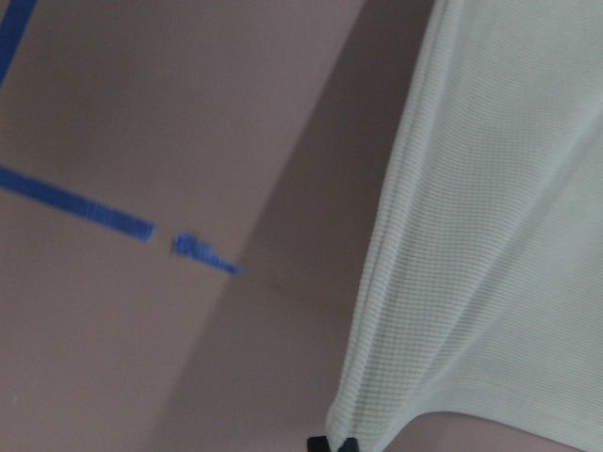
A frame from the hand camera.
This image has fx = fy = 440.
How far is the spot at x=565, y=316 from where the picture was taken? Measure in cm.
Approx. 24.6 cm
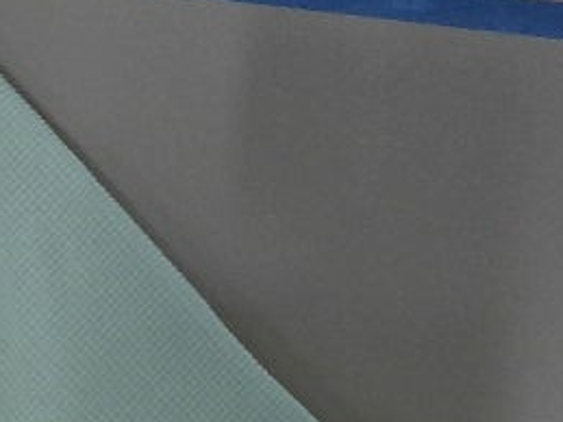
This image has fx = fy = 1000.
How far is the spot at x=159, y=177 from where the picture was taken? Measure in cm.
Approx. 28.9 cm
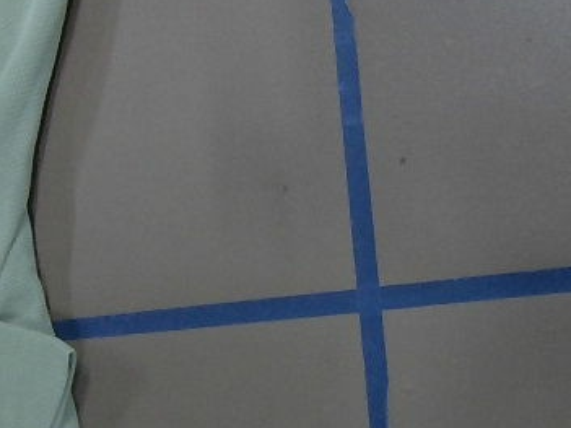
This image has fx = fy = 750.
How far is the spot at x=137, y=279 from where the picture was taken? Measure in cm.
Approx. 35.8 cm
